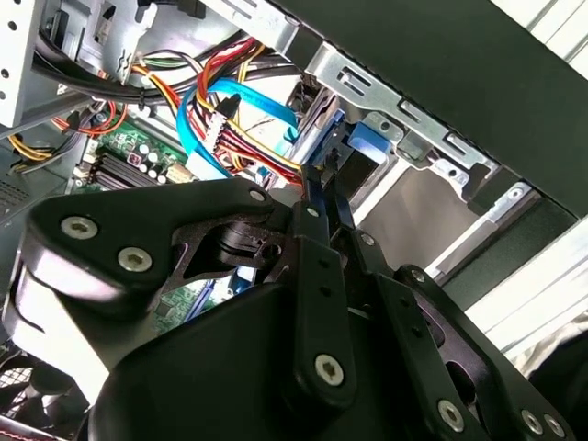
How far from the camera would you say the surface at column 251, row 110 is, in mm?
301
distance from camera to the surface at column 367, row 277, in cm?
10.8
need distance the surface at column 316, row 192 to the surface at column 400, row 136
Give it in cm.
4.3
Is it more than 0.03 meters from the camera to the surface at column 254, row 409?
Yes.
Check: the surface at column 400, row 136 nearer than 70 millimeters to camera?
No.
